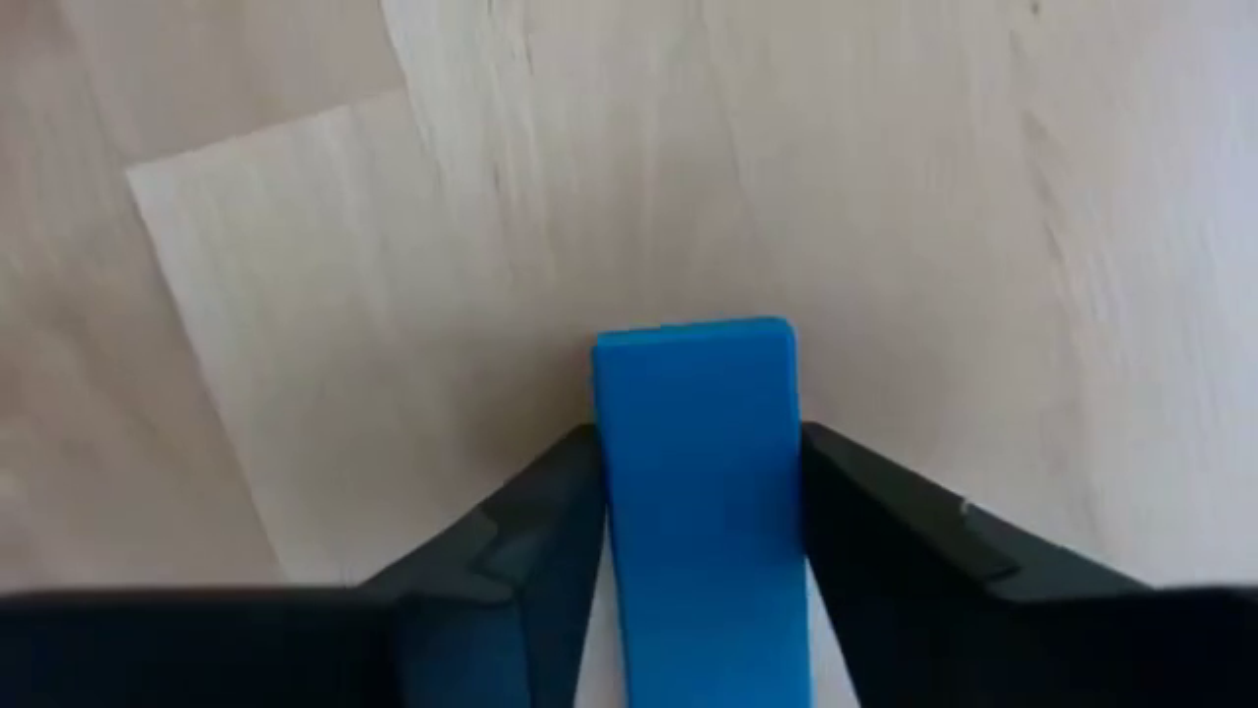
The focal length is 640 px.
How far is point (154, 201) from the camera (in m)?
0.103
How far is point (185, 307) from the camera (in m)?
0.106
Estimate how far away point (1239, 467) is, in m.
0.117
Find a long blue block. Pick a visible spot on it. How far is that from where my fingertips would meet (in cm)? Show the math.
Where the fingertips would meet: pixel (689, 460), depth ≈ 10.9 cm
Long blue block: pixel (696, 402), depth ≈ 9.4 cm
Ahead = object depth − fingertip depth = 9.4 − 10.9 = -1.5 cm
Right of the fingertips ≈ 0.0 cm
Down from the fingertips ≈ -1.1 cm
Total distance = √(ahead² + right² + down²) = √((-1.5)² + 0.0² + (-1.1)²) = 1.9 cm
